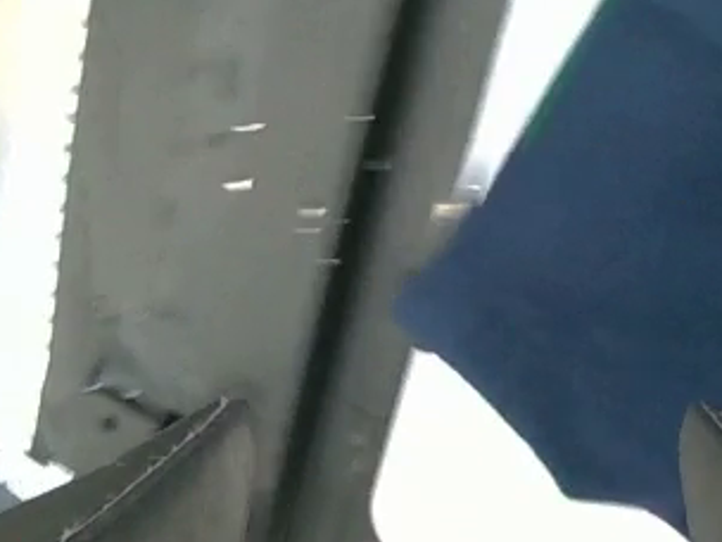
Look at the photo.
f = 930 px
**Find the depth of the surface at [618, 39]. Give it in millimetres.**
about 220 millimeters

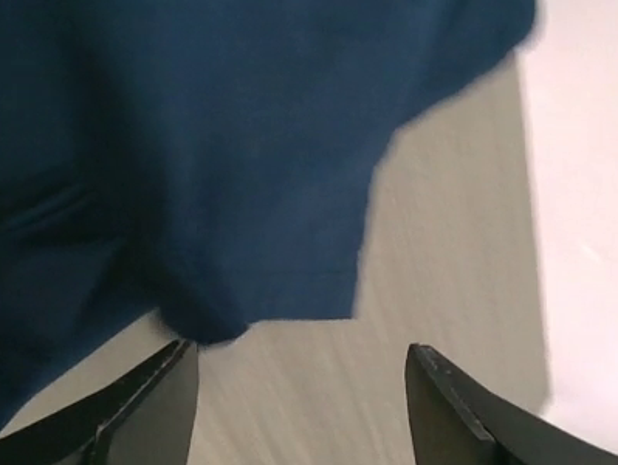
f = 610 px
**Find the depth of the surface at [397, 276]. Give it in millimetres.**
about 323 millimeters

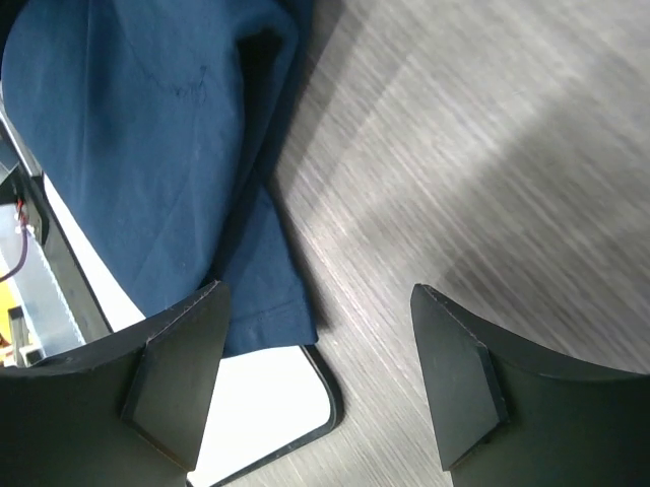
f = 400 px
**Find the depth of the surface at [478, 380]. Give it in millimetres.**
about 85 millimeters

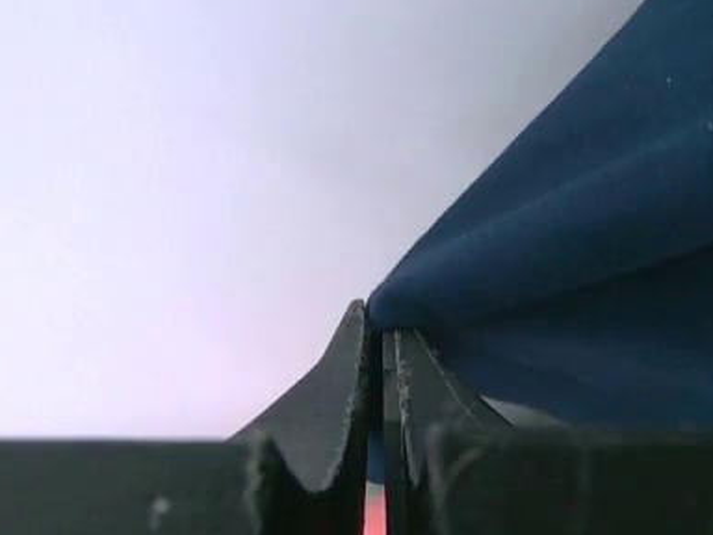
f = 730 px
**Find the depth of the surface at [504, 104]. Give it in millimetres.**
about 242 millimeters

